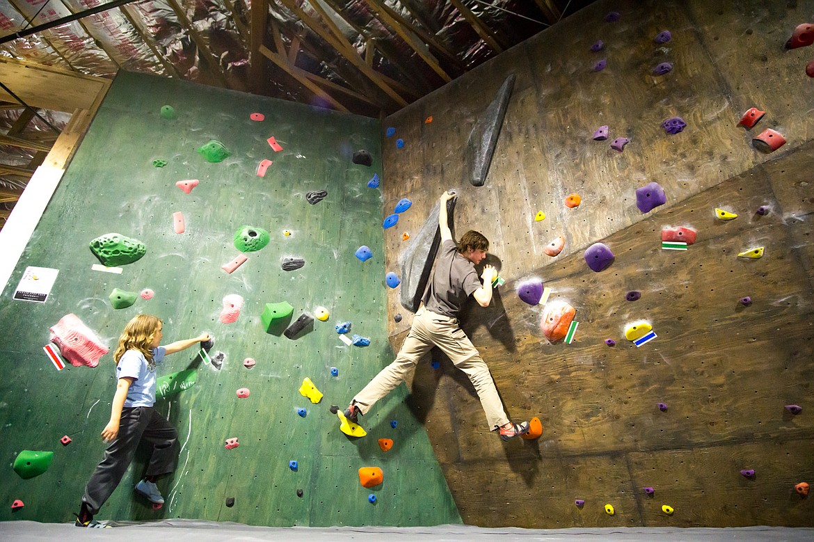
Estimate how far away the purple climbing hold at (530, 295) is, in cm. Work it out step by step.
Edges: (517, 293), (542, 293)
Physical span ≈ 15.9 cm
Apparent span = 542 − 517 = 25 px
Focal length ≈ 450 px
Distance = focal length × physical span ÷ apparent span = 450 × 15.9 ÷ 25 = 286.2 cm
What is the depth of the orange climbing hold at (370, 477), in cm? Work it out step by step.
Edges: (358, 477), (383, 477)
Physical span ≈ 16.4 cm
Apparent span = 383 − 358 = 25 px
Distance = focal length × physical span ÷ apparent span = 450 × 16.4 ÷ 25 = 295.2 cm
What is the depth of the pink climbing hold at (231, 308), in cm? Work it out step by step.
Edges: (231, 294), (231, 323)
Physical span ≈ 20.8 cm
Apparent span = 323 − 294 = 29 px
Distance = focal length × physical span ÷ apparent span = 450 × 20.8 ÷ 29 = 322.8 cm
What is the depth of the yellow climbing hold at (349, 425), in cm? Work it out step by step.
Edges: (337, 412), (365, 435)
Physical span ≈ 25.3 cm
Apparent span = √((365 − 337)² + (435 − 412)²) = 36 px
Distance = focal length × physical span ÷ apparent span = 450 × 25.3 ÷ 36 = 316.2 cm
